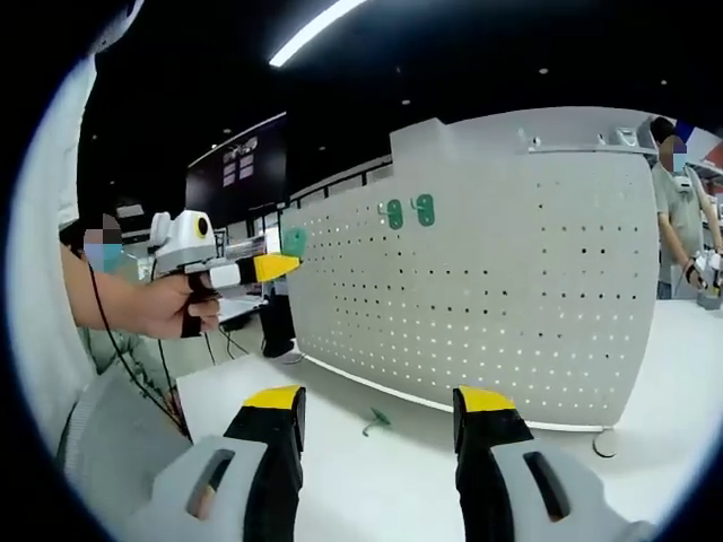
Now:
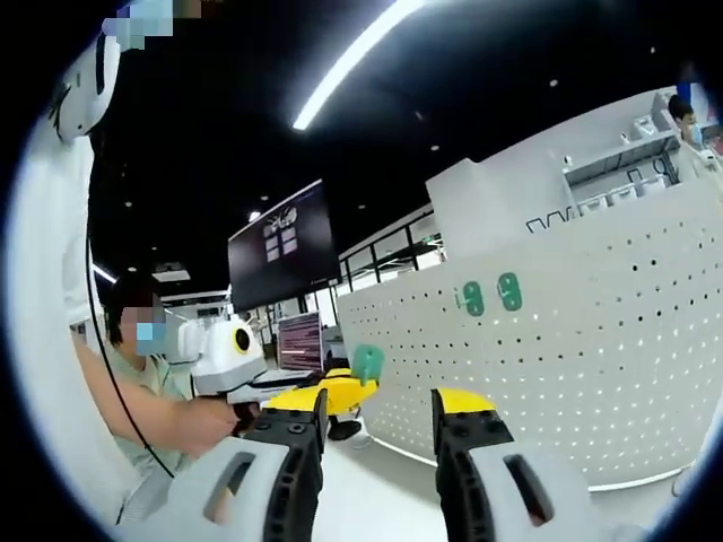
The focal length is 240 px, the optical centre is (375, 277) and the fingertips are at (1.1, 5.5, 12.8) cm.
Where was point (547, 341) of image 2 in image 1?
[456, 256]
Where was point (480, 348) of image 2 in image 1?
[397, 257]
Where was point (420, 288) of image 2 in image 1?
[353, 205]
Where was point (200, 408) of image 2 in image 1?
[160, 284]
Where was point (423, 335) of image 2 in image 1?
[350, 246]
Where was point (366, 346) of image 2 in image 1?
[295, 230]
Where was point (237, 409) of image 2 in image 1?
[191, 280]
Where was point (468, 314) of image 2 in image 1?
[389, 227]
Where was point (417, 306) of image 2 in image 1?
[348, 220]
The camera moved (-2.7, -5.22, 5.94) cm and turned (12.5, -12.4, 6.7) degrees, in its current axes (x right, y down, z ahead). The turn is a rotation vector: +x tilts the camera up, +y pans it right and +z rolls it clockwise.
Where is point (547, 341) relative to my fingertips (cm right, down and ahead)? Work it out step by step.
In image 1: (456, 256)
Lens distortion: too large to triangulate
Depth by eye ~ 21.1 cm
Right of the camera ~ 19.3 cm
Down from the camera ~ 7.1 cm
From the fingertips = (right, down, depth) - fingertips = (19.3, 7.1, 21.1) - (1.1, 5.5, 12.8) = (18.2, 1.6, 8.3) cm
Between the fingers? no
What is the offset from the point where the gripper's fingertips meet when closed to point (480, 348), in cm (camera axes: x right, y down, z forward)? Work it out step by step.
In image 1: (397, 257)
Lens distortion: too large to triangulate
Depth by eye ~ 28.1 cm
Right of the camera ~ 13.7 cm
Down from the camera ~ 9.2 cm
From the fingertips = (right, down, depth) - fingertips = (13.7, 9.2, 28.1) - (1.1, 5.5, 12.8) = (12.6, 3.7, 15.3) cm
Between the fingers? no
